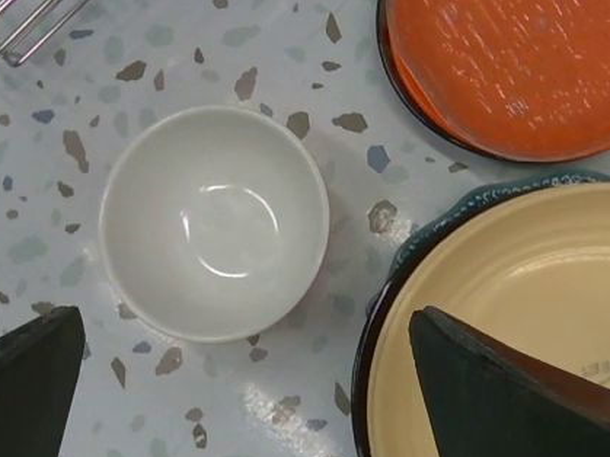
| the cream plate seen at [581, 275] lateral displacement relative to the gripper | 5.8 inches right |
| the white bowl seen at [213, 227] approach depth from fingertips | 5.7 inches |
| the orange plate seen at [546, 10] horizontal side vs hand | Right |
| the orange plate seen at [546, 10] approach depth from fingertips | 7.7 inches |
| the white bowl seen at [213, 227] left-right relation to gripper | Left |
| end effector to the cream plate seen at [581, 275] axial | 2.8 inches |
